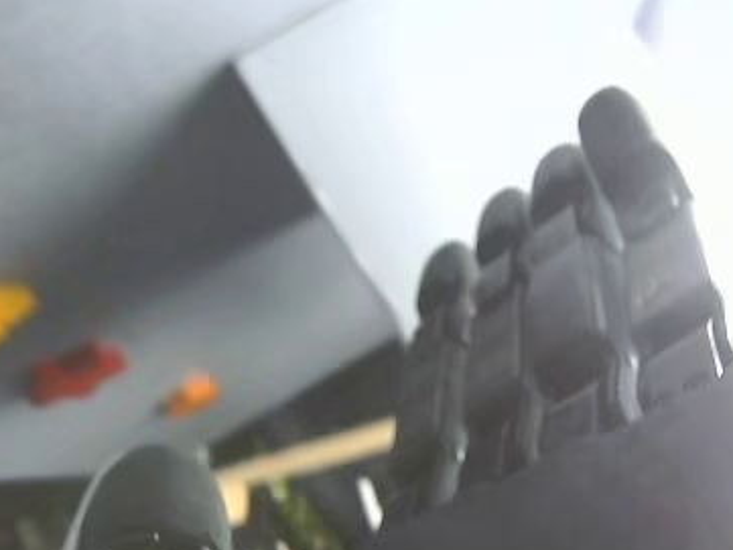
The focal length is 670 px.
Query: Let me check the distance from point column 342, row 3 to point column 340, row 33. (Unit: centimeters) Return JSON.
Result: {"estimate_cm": 1.4}
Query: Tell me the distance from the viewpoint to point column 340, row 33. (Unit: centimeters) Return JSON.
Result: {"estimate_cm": 28.7}
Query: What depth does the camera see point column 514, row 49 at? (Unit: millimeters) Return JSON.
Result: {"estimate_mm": 278}
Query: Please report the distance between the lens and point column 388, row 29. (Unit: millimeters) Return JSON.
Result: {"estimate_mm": 285}
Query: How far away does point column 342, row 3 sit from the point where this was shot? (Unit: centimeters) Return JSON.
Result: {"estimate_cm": 29.1}
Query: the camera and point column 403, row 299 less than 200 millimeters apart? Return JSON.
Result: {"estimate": false}
